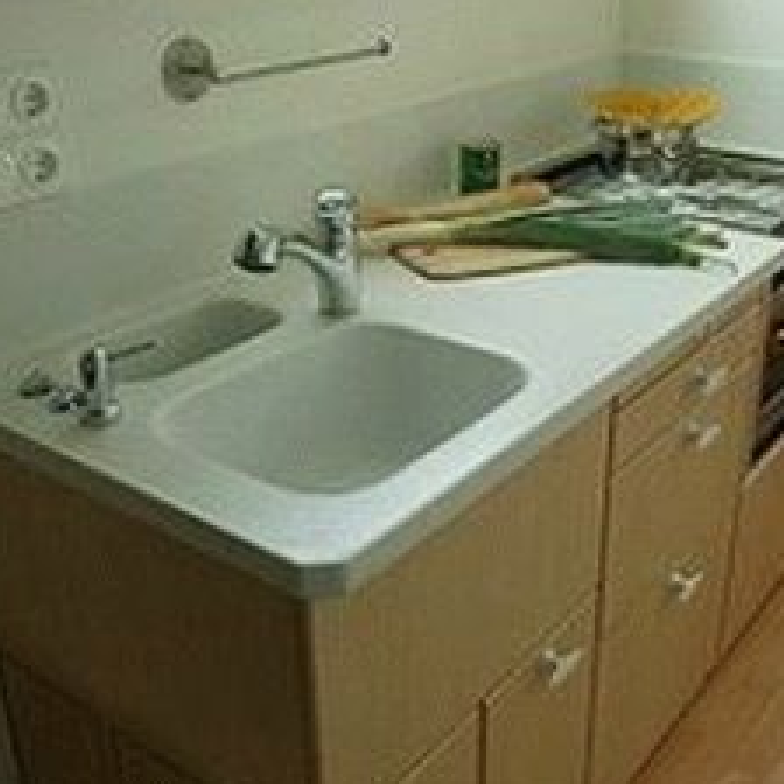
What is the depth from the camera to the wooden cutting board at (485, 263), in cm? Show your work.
Edges: (395, 259), (580, 259)
Real size across the view ≈ 28.2 cm
Size in pixels = 580 - 395 = 185 px
Focal length ≈ 1040 px
Distance = focal length * real size / size in pixels = 1040 * 28.2 / 185 = 158.5 cm
